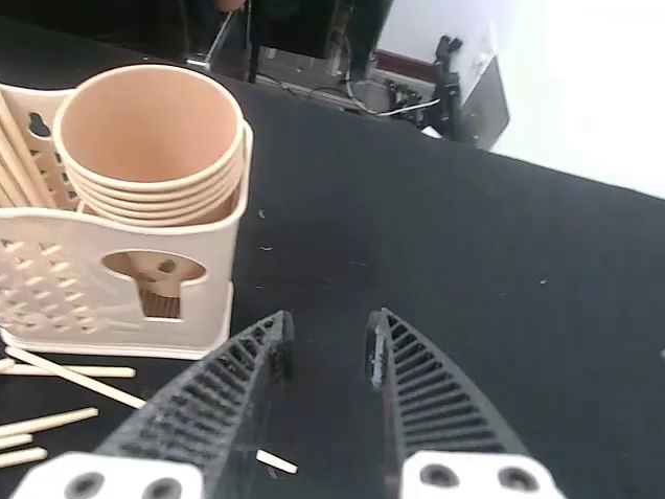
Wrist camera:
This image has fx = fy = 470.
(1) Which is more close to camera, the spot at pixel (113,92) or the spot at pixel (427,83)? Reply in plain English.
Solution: Should be the spot at pixel (113,92).
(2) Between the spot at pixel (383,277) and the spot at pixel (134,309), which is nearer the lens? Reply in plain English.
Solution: It's the spot at pixel (134,309).
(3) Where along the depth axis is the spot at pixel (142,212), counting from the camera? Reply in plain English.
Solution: It's 203 mm away.
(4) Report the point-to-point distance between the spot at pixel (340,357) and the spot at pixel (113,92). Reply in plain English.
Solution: roughly 221 mm
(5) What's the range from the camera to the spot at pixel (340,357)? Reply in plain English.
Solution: It's about 340 mm away.
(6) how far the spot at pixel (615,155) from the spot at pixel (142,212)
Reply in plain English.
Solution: Estimated: 853 mm.
